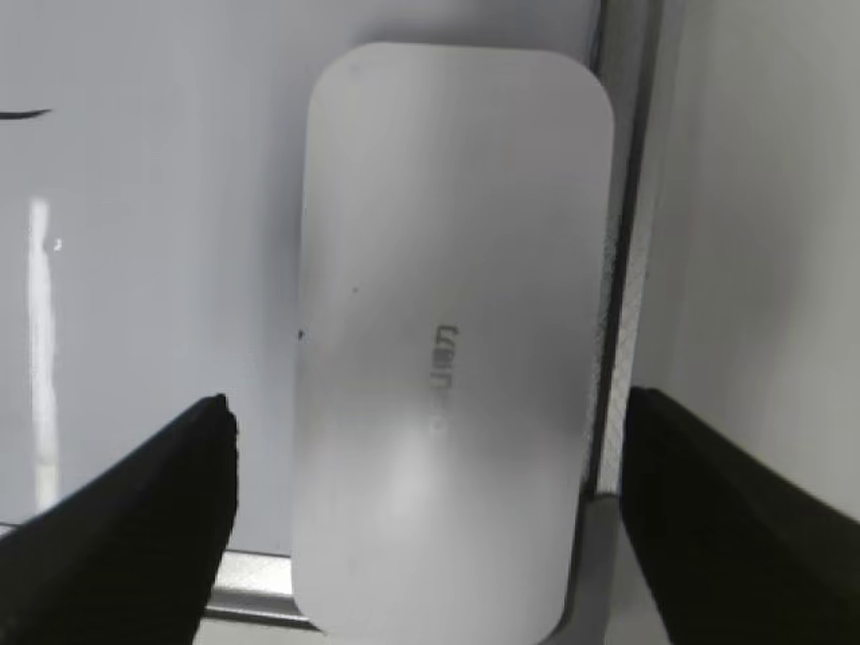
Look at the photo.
Question: how far is the hand from the eraser at 450,336 at the finger tips
(in cm)
Answer: 2.3

